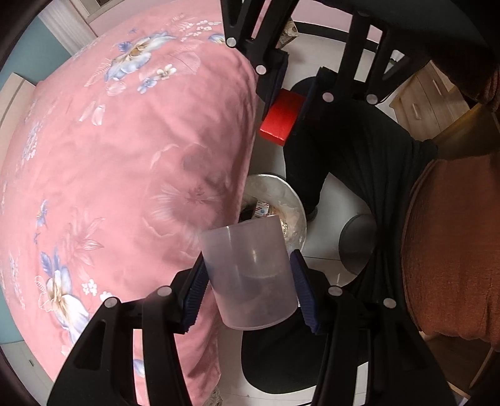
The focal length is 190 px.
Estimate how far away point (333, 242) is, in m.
0.711
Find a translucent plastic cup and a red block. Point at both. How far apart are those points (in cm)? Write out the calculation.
Translucent plastic cup: at (247, 262), depth ≈ 8.6 cm
Red block: at (277, 126), depth ≈ 12.7 cm
Offset across the image ≈ 8.6 cm
Depth offset = 12.7 − 8.6 = 4.1 cm
Distance = √(offset across the image² + depth offset²) = √(8.6² + 4.1²) = 9.5 cm
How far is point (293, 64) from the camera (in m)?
0.871
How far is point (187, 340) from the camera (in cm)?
21.6
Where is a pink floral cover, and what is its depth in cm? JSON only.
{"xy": [129, 152], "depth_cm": 23.4}
